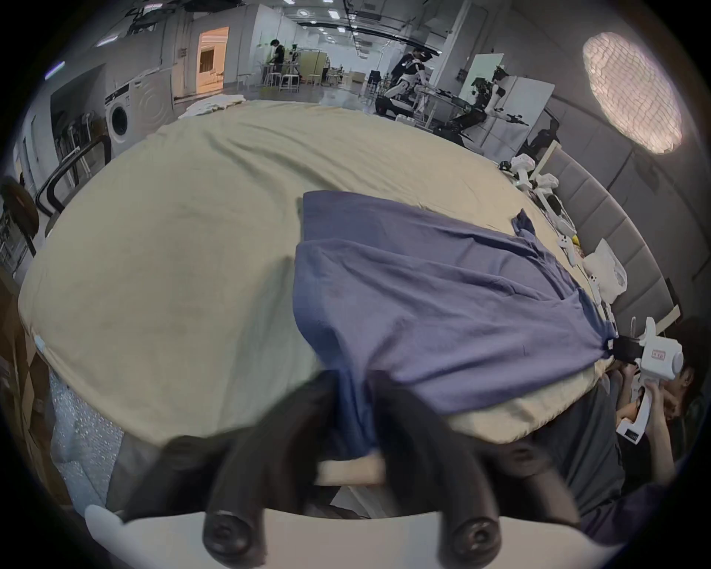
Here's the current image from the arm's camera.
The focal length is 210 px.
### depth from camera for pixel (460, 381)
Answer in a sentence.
I'd say 15.3 cm.

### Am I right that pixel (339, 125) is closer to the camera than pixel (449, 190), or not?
No

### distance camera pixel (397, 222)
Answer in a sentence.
The depth is 25.2 cm.

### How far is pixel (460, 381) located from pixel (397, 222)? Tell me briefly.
About 19.3 cm apart.

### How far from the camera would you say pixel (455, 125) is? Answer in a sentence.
Its depth is about 197.0 cm.

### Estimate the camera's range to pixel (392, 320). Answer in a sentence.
The camera is 16.8 cm from pixel (392, 320).

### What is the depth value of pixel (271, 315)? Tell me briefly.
Approximately 17.0 cm.

